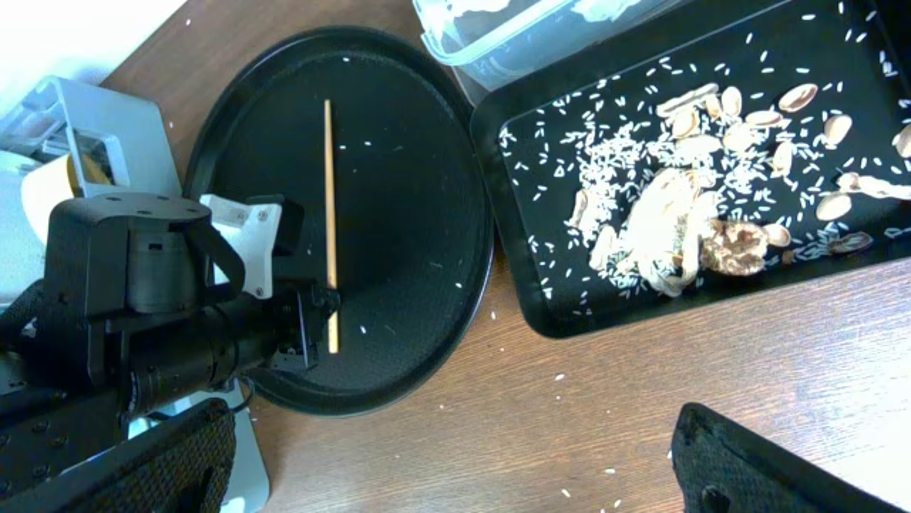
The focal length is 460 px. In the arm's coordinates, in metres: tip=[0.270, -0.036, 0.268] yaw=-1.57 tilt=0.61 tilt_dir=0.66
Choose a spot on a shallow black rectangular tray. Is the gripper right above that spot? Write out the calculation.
Shallow black rectangular tray: at (701, 34)
Where the gripper would land: (595, 315)
Error right in the image ≈ 0.072 m
Error up in the image ≈ 0.198 m
Image right, in the arm's axes = (cos(yaw), sin(yaw)) = (cos(-1.57), sin(-1.57)) = (0.001, -1.000)
Image up, in the arm's axes = (-sin(yaw), cos(yaw)) = (1.000, 0.001)
Move = error right · image right + error up · image up = 0.072 · (0.001, -1.000) + 0.198 · (1.000, 0.001) = (0.198, -0.072) m
New position = tip + move = (0.270, -0.036) + (0.198, -0.072) = (0.468, -0.108) m
Distance to move = √(0.198² + (-0.072)²) = 0.211 m
Lined up (within 0.02 m)? 0.211 ≥ 0.02, so no
